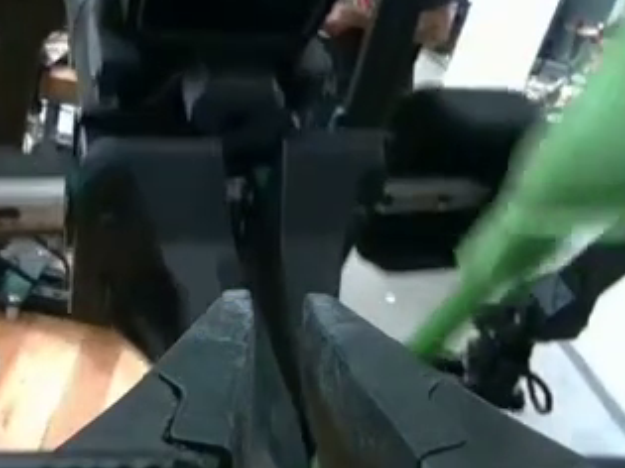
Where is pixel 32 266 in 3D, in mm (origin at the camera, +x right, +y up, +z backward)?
(-322, -38, -706)

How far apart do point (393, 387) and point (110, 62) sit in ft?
0.364

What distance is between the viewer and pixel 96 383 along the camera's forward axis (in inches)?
24.49

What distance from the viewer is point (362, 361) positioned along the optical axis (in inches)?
3.20

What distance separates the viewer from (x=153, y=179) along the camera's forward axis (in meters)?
0.134

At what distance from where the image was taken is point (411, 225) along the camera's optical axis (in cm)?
20.9

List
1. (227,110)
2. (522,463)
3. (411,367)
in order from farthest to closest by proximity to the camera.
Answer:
1. (227,110)
2. (411,367)
3. (522,463)

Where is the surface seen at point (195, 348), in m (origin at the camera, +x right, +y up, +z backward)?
(-0.015, -0.015, -0.082)

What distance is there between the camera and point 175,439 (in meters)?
0.060

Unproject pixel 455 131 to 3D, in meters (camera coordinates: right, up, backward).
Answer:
(0.037, 0.027, -0.177)

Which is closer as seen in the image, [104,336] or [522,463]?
[522,463]

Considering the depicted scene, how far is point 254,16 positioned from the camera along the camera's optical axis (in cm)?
15.5

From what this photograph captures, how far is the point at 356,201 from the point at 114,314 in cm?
6.6

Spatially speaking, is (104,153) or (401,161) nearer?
(104,153)

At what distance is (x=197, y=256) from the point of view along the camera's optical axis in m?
0.135

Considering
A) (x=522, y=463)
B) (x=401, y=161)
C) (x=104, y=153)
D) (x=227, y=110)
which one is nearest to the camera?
(x=522, y=463)

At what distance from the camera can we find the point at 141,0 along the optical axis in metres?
0.140

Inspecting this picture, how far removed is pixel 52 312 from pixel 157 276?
618mm

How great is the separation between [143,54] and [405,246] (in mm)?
104

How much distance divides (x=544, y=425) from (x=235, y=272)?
248.1 cm

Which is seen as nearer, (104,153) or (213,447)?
(213,447)

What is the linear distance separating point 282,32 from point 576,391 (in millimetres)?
2795

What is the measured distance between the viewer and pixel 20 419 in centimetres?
55.2
